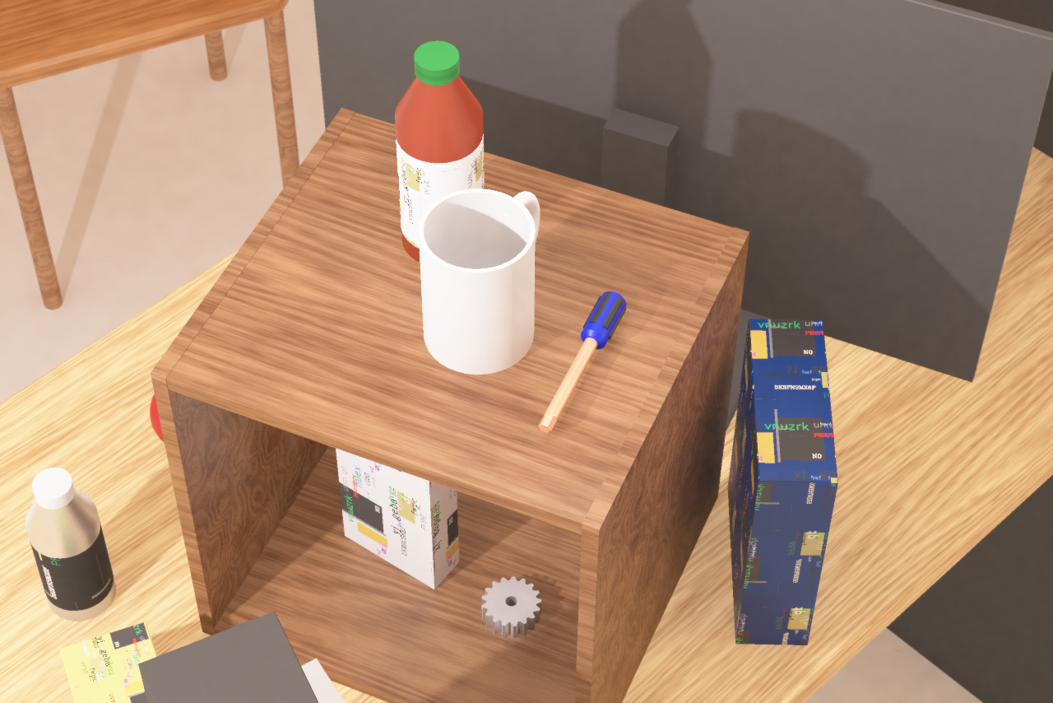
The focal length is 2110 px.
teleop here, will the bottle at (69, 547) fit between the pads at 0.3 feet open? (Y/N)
Y.

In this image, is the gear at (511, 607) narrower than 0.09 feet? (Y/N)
N.

